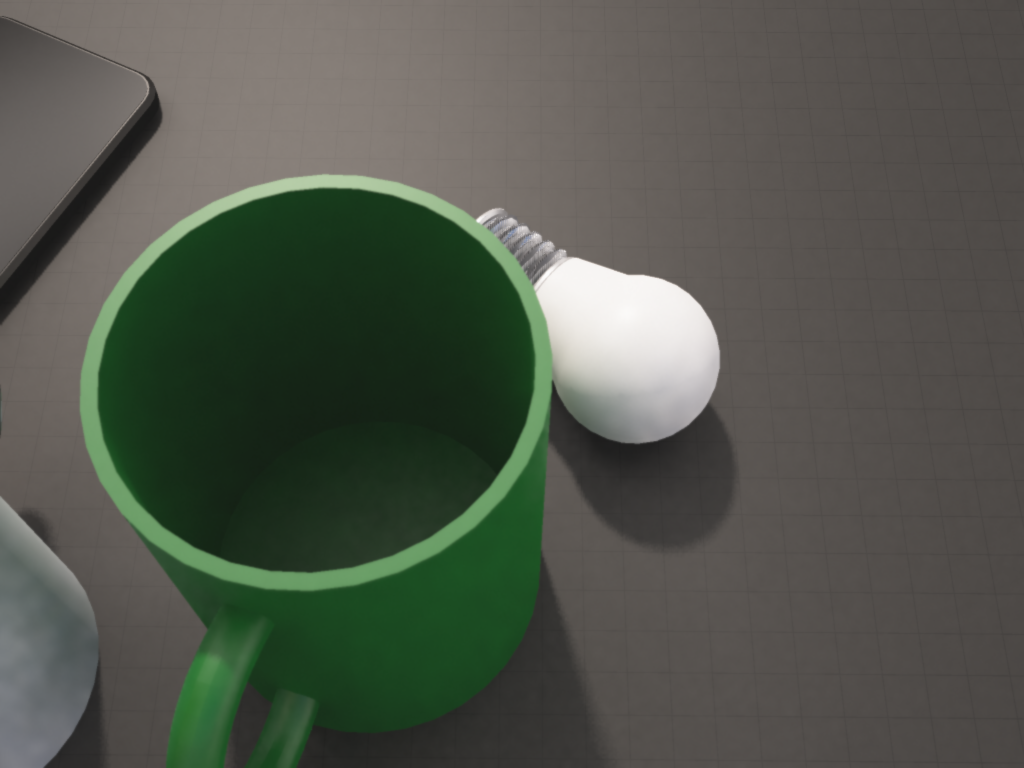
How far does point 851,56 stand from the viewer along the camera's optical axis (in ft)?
1.29

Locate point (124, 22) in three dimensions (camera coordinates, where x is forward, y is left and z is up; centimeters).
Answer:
(39.9, 12.4, 11.6)

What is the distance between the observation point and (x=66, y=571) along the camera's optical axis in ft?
0.98

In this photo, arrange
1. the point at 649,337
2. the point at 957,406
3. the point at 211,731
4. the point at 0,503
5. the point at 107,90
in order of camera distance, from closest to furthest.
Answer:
the point at 211,731 → the point at 0,503 → the point at 649,337 → the point at 957,406 → the point at 107,90

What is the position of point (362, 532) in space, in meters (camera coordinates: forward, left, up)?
(0.315, 0.038, -0.037)

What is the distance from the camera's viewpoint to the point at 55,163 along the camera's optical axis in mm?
363

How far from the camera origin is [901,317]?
349mm

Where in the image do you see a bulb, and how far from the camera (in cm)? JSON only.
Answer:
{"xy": [617, 340], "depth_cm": 29.8}

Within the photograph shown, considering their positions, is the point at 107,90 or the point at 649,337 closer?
the point at 649,337

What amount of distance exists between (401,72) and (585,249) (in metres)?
0.09

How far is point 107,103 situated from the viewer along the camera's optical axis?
37.3 centimetres

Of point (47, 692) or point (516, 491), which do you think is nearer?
point (516, 491)

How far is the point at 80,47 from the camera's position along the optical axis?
385mm

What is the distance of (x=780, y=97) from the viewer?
1.265 ft

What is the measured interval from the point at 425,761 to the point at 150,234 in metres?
0.17

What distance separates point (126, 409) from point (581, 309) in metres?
0.12

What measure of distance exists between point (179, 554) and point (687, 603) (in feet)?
0.48

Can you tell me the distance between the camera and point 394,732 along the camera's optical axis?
0.30 m
